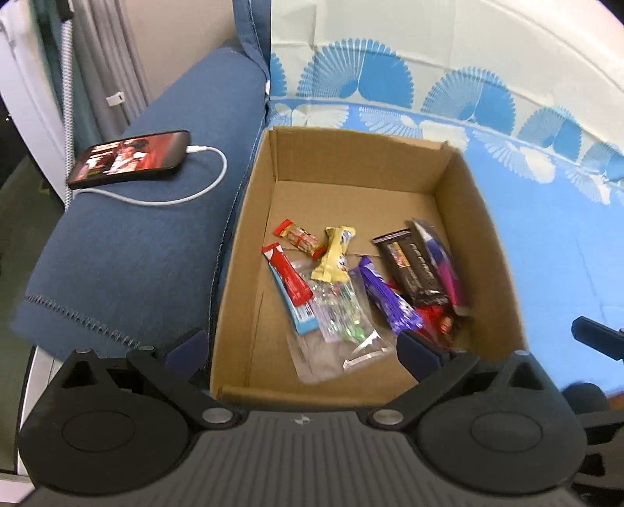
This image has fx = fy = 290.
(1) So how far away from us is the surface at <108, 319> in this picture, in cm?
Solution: 19.8 cm or so.
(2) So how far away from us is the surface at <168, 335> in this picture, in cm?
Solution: 23.8 cm or so.
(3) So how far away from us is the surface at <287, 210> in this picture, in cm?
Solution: 40.8 cm or so.
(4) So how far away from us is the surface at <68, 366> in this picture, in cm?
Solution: 6.9 cm or so.
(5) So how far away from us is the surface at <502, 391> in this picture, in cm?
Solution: 6.0 cm or so.
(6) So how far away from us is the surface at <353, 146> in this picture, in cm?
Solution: 37.6 cm or so.
